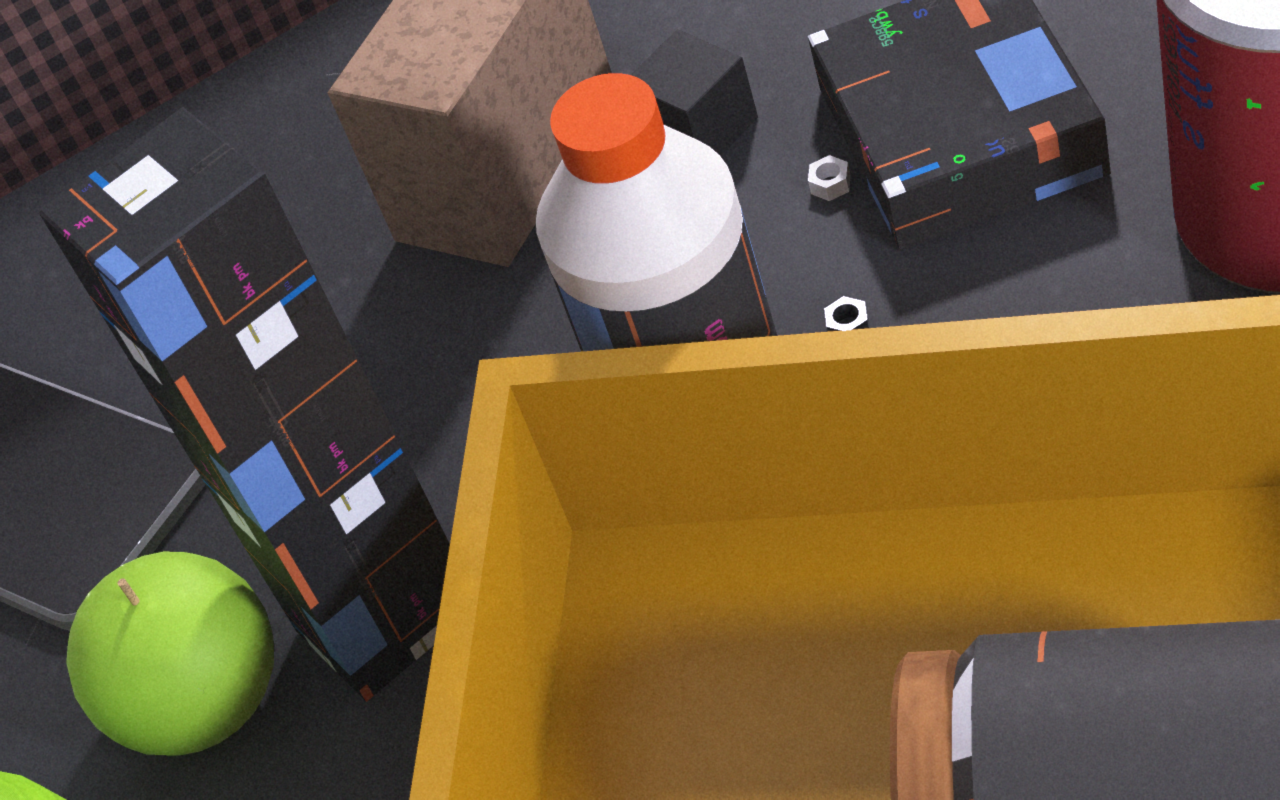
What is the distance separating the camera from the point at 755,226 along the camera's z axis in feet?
2.618

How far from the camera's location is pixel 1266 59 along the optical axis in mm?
652

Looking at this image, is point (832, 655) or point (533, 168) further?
point (533, 168)

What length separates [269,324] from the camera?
60.8cm

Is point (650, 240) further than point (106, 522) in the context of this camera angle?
No

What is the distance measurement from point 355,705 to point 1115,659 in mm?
247

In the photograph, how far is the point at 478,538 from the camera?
646 millimetres

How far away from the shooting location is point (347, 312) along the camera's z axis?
0.816 m

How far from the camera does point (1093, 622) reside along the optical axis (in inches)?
26.42

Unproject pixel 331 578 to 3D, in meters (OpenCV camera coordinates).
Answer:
(-0.087, 0.050, 0.674)

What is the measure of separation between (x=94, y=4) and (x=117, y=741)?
14.74 inches

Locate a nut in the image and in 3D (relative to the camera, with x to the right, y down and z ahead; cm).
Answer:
(829, 170), at (6.3, -7.7, 80.2)

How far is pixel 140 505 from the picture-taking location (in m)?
0.772

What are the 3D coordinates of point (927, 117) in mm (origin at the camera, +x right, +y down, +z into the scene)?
(93, -91, 773)

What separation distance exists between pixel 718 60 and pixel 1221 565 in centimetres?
25.1

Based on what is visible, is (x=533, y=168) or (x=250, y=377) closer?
(x=250, y=377)

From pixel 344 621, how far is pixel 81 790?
0.103m

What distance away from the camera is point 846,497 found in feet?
2.320
